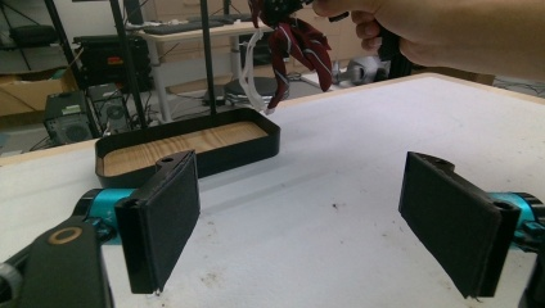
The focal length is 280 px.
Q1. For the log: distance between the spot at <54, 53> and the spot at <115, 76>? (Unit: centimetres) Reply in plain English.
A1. As the crow flies, the spot at <54, 53> to the spot at <115, 76> is 58.8 centimetres.

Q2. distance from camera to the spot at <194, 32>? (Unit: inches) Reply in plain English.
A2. Along the camera's viewing axis, the spot at <194, 32> is 60.0 inches out.

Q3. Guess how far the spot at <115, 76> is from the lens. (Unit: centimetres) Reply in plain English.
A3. Measured from the camera, the spot at <115, 76> is 242.2 centimetres away.

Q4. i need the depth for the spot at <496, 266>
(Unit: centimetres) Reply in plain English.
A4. The camera is separated from the spot at <496, 266> by 6.2 centimetres.

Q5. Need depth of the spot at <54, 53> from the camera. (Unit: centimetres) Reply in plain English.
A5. In this image, the depth of the spot at <54, 53> is roughly 244.0 centimetres.

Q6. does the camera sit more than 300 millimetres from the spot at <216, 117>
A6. yes

